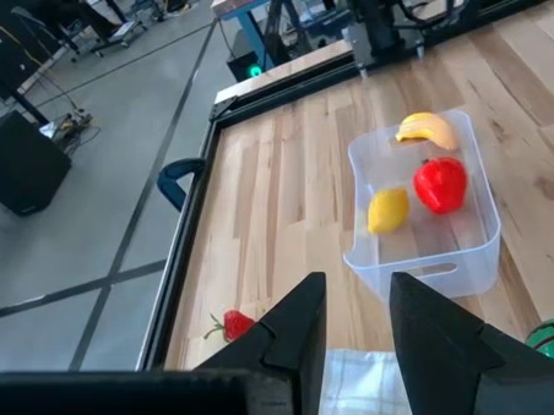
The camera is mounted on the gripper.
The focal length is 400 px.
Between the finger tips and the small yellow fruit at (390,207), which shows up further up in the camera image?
the small yellow fruit at (390,207)

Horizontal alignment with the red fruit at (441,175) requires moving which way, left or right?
right

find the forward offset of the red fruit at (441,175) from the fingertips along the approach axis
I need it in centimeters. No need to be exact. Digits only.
34

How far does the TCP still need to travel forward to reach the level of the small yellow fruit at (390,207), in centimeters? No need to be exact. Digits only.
35

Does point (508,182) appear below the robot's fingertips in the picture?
no

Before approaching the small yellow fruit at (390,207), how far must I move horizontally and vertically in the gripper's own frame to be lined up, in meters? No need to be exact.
0.06 right and 0.09 down

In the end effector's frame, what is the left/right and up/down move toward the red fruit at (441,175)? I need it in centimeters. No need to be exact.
11 right and 4 down

